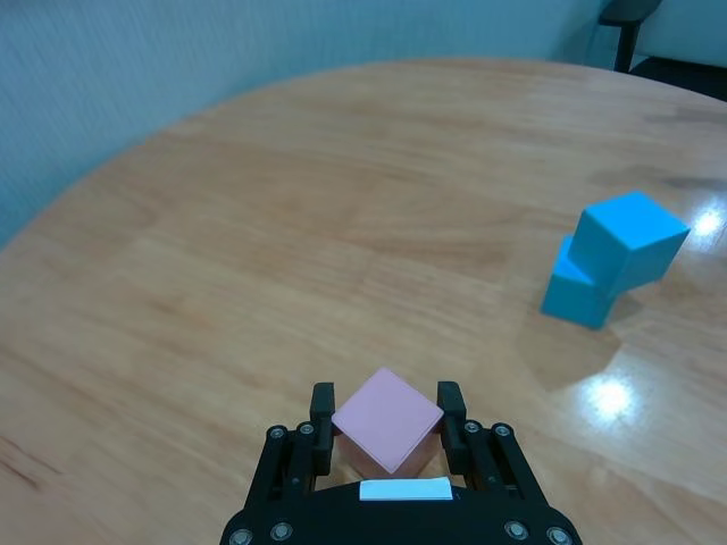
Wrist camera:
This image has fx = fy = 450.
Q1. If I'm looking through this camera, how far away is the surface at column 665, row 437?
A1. 18.3 centimeters.

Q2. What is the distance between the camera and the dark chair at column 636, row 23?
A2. 92.1 centimeters.

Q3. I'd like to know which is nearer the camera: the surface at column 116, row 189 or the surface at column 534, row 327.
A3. The surface at column 534, row 327.

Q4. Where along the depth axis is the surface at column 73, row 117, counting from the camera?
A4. 37.1 centimeters.

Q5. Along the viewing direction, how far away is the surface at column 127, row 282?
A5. 28.4 centimeters.

